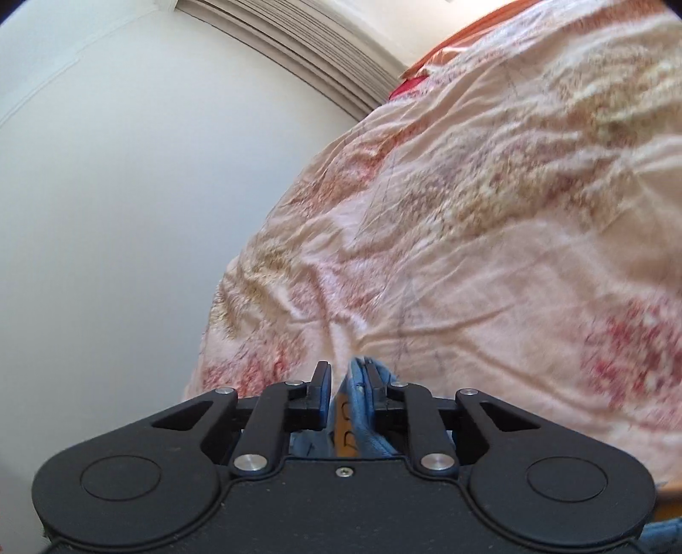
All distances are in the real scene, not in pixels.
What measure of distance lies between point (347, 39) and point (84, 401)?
8.982ft

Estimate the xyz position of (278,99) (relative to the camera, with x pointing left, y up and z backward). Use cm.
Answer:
(49.1, 143.8, -201.8)

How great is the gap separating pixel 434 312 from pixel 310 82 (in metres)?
2.718

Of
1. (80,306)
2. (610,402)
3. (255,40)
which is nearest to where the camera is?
(610,402)

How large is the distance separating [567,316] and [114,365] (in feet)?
4.972

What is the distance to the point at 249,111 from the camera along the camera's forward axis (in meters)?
1.845

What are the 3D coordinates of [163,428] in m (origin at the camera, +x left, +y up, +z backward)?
(0.047, -0.035, -0.067)

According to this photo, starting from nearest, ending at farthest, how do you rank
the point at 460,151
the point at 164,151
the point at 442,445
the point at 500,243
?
the point at 442,445 < the point at 500,243 < the point at 460,151 < the point at 164,151

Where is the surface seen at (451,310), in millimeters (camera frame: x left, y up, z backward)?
(-67, -11, -192)

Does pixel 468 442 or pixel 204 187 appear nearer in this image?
pixel 468 442

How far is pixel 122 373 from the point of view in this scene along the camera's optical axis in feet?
3.668

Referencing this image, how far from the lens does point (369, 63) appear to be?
1949mm

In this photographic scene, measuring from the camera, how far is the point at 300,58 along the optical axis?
2.046m

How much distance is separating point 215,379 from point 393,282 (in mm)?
347

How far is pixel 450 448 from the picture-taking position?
61 mm

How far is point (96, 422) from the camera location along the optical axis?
3.240 ft

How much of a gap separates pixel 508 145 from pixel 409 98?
1.419 feet

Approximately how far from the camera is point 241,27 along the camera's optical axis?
1.840 m

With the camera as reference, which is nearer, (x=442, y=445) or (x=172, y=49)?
(x=442, y=445)

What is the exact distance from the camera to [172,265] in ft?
4.493

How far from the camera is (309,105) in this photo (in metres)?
2.187

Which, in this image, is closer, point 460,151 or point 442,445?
point 442,445

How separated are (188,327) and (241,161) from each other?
1027 millimetres
